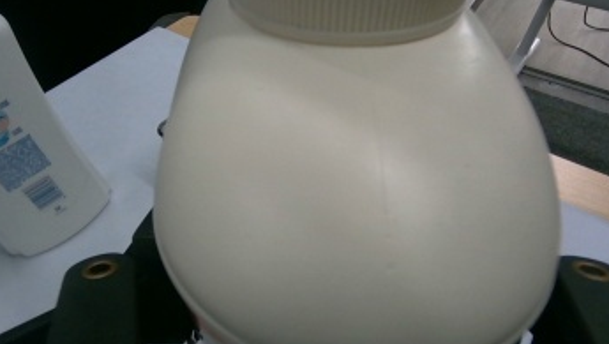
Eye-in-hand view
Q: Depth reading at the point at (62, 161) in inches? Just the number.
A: 12.0
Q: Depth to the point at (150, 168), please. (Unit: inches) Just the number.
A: 15.9
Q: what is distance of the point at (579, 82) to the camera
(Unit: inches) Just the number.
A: 59.1
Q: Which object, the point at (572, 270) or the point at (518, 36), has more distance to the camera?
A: point at (518, 36)
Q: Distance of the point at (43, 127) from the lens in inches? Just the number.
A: 11.1
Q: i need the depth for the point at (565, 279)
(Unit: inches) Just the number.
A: 2.8
